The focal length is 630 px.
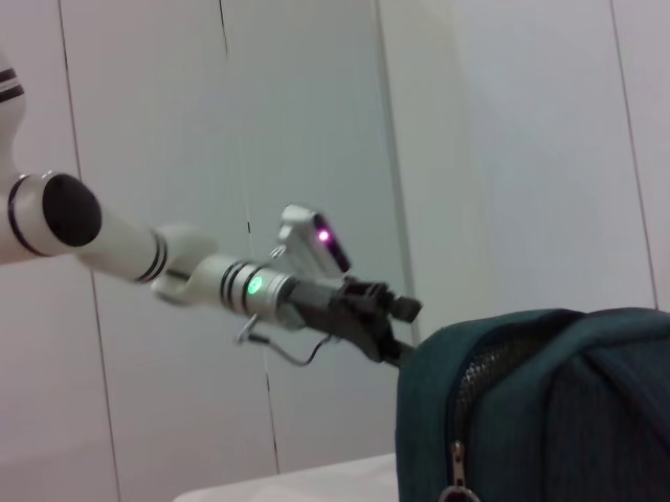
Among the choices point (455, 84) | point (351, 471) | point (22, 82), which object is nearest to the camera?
point (351, 471)

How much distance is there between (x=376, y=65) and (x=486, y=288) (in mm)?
633

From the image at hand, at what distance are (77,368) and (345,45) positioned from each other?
938 mm

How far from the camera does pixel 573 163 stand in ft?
2.628

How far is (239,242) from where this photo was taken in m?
1.411

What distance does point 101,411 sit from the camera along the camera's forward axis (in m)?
1.429

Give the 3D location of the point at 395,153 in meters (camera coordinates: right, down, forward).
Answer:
(0.116, -0.218, 1.384)

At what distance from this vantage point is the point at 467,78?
3.394ft

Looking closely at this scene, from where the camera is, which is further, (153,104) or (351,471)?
(153,104)

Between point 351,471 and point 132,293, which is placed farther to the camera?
point 132,293

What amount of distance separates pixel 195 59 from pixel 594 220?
97.0 centimetres

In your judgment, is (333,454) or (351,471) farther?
(333,454)

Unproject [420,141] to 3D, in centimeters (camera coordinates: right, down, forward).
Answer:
(15.4, -21.9, 124.5)

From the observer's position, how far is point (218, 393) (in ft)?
4.740

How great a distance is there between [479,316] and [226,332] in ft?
2.024

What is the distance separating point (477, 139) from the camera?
102.2cm

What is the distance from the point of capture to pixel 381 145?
1.422 m

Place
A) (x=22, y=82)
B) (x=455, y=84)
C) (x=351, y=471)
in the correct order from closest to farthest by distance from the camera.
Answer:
1. (x=351, y=471)
2. (x=455, y=84)
3. (x=22, y=82)

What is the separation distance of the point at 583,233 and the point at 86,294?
1079 mm

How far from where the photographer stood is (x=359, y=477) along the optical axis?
2.640ft

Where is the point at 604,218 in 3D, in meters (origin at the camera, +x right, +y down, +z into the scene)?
(0.312, -0.042, 0.760)

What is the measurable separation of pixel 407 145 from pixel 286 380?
0.593 meters

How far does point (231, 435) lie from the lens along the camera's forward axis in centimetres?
145.0
